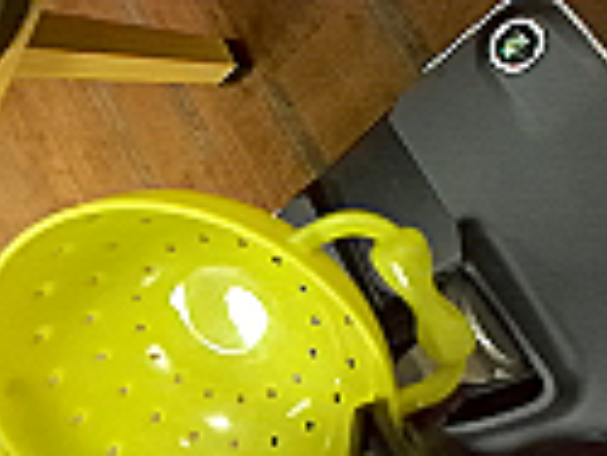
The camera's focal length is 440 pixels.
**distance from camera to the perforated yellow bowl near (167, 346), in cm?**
Roughly 16.1cm from the viewpoint.

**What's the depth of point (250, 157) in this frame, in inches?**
That's 44.4in.

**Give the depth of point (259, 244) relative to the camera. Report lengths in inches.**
It's about 5.2in away.

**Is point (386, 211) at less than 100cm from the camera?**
yep

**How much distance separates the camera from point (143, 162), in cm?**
Its depth is about 141.7cm.

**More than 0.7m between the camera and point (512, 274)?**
nope

